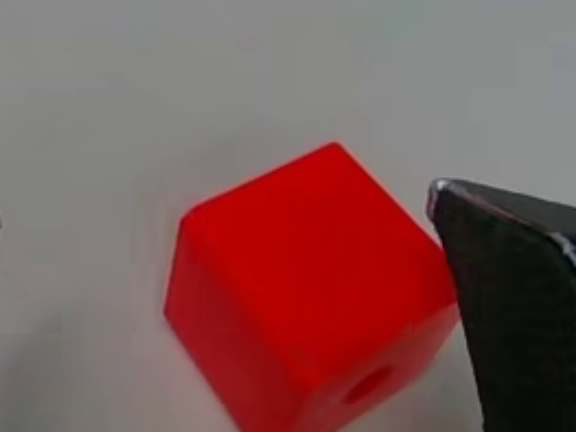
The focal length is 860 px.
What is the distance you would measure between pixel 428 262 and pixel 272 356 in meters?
0.023

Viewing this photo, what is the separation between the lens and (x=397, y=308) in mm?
103

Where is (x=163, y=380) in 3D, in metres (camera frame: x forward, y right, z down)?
(0.122, -0.018, 0.023)

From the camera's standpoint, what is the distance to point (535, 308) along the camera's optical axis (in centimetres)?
8.4

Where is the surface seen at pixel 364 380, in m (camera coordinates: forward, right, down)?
(0.107, 0.009, 0.020)

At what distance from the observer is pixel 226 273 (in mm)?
103

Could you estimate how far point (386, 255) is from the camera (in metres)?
0.107

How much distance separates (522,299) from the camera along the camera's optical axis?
0.288ft

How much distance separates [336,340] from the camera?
9.9 centimetres

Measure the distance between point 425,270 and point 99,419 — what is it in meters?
0.048

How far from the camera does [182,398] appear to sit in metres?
0.121

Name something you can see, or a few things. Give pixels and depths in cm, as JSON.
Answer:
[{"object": "red block", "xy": [320, 290], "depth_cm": 10.3}]

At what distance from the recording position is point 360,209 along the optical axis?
0.111m
